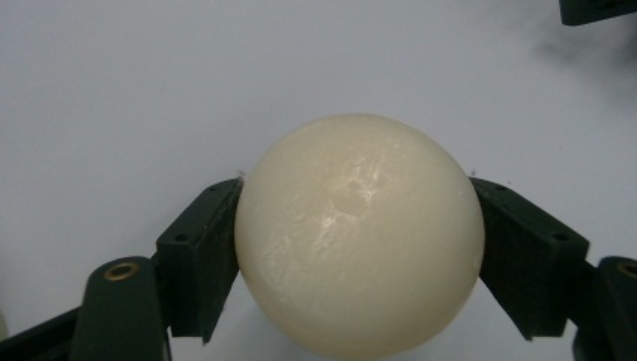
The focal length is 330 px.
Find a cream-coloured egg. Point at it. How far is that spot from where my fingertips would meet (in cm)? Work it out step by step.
Where the fingertips would meet: at (346, 202), depth ≈ 11.4 cm
Cream-coloured egg: at (359, 232), depth ≈ 7.2 cm
Ahead = object depth - fingertip depth = 7.2 - 11.4 = -4.2 cm
Right of the fingertips ≈ -0.1 cm
Down from the fingertips ≈ 0.4 cm
Total distance = sqrt(ahead^2 + right^2 + down^2) = sqrt((-4.2)^2 + (-0.1)^2 + 0.4^2) = 4.2 cm
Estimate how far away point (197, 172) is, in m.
0.186
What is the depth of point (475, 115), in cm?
20.6
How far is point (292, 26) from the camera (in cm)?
24.8
